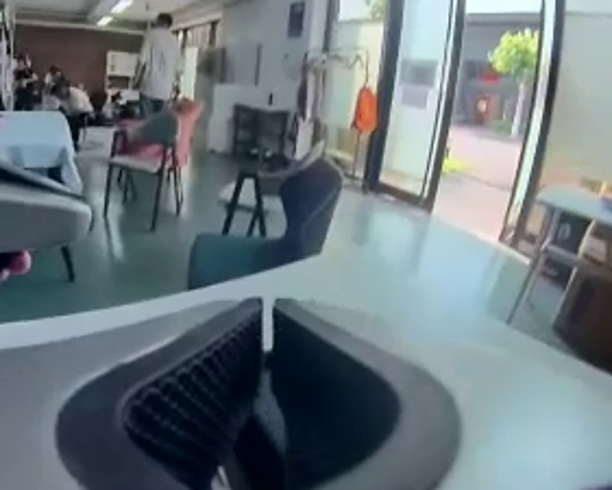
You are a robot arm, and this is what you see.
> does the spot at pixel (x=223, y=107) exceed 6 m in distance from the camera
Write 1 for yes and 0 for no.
0
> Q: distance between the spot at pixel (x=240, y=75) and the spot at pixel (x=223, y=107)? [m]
0.6 m.
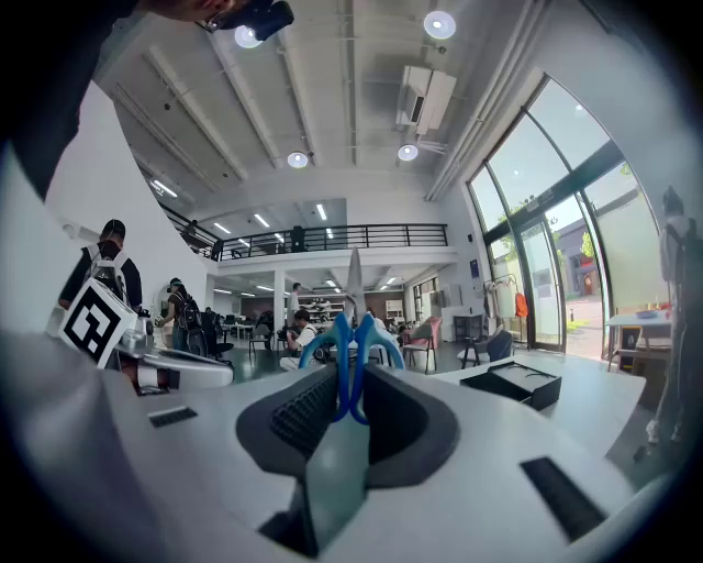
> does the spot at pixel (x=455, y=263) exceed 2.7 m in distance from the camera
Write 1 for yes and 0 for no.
1
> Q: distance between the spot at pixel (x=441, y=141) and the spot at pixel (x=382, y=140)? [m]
1.7 m.
